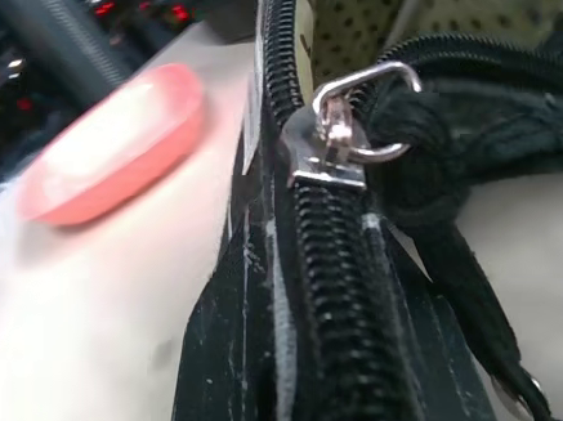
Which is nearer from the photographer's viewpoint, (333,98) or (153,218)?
(333,98)

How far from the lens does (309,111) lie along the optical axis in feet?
0.23

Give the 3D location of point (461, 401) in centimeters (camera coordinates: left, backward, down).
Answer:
(-2.2, -6.4, 2.3)

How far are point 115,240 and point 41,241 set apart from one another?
11.0cm

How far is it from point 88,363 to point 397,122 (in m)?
0.22

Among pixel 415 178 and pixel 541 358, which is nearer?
pixel 415 178

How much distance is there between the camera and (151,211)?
0.34 meters

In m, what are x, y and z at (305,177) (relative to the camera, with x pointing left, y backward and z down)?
(-0.003, -0.064, -0.004)

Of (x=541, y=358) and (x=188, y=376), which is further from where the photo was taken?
(x=541, y=358)

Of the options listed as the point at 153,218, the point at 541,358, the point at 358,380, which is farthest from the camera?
the point at 153,218

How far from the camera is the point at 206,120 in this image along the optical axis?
0.40m

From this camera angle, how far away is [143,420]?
0.20m

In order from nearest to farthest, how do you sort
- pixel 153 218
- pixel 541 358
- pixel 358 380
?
pixel 358 380
pixel 541 358
pixel 153 218

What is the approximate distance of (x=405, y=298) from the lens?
66mm

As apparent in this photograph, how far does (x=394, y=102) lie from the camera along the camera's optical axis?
7.2cm

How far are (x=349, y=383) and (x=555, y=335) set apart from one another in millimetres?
103

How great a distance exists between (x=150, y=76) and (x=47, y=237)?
15.8 cm

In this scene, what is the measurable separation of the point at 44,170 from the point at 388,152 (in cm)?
37.8

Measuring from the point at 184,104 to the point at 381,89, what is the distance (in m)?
0.34

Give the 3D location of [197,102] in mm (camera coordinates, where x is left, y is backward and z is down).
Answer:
(59, -354, -76)

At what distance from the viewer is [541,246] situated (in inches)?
6.31

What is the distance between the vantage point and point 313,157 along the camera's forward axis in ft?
0.22

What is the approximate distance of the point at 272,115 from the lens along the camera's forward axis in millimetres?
73
